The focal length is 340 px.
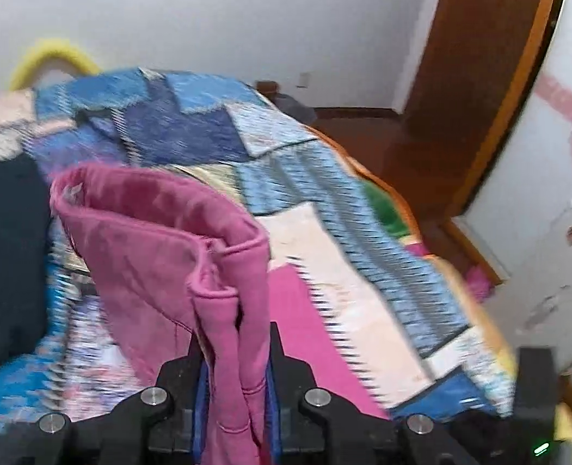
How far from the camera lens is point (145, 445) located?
0.187 feet

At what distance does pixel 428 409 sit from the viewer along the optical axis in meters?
0.273

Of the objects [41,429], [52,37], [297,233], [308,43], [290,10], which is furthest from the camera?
[308,43]

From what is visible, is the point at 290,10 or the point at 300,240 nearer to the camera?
the point at 300,240

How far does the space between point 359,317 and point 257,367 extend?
0.279 metres

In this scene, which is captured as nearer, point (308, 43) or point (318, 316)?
point (318, 316)

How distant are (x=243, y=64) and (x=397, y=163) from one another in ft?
3.360

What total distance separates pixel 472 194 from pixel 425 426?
4.803 feet

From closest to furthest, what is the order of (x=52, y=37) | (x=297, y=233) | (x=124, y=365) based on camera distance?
(x=124, y=365), (x=297, y=233), (x=52, y=37)

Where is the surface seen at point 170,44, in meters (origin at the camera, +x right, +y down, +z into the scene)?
(-0.477, -0.842, 1.249)

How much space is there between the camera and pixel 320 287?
0.384 meters

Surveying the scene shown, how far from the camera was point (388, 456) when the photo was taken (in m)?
0.065

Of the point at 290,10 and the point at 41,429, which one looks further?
the point at 290,10

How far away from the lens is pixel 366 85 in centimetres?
204.9

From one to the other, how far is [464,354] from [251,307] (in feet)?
1.085

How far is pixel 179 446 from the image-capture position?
0.197 ft

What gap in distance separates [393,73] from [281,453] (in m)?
2.444

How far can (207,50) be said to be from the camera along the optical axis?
1366 millimetres

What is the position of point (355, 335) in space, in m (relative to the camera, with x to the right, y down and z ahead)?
(0.075, 0.107, 0.339)

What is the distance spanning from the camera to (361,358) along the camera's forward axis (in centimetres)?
32.1

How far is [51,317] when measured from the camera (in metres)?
0.251

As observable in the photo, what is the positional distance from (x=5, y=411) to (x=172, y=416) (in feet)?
0.739

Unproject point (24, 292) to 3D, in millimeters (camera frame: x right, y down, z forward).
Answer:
(-251, 56, 247)
